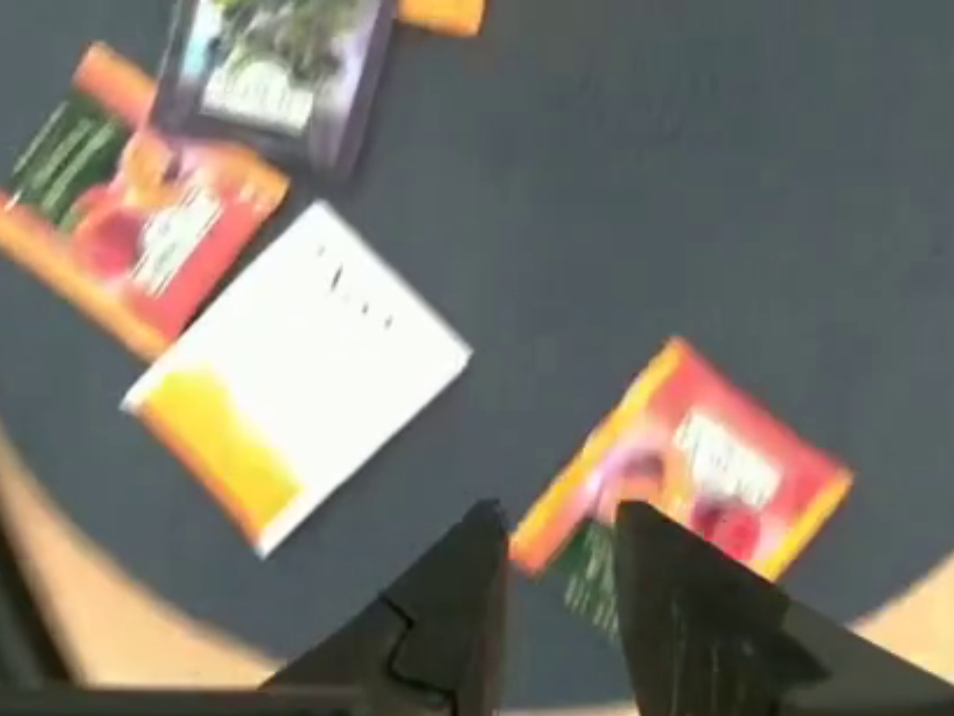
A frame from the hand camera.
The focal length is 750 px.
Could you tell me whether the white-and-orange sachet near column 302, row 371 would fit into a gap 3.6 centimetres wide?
No.
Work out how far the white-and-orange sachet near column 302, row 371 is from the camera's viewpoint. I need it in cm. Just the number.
21.9
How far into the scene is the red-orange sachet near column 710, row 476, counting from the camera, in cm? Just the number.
21.4
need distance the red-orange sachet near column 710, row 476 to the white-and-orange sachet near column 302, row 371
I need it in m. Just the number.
0.121
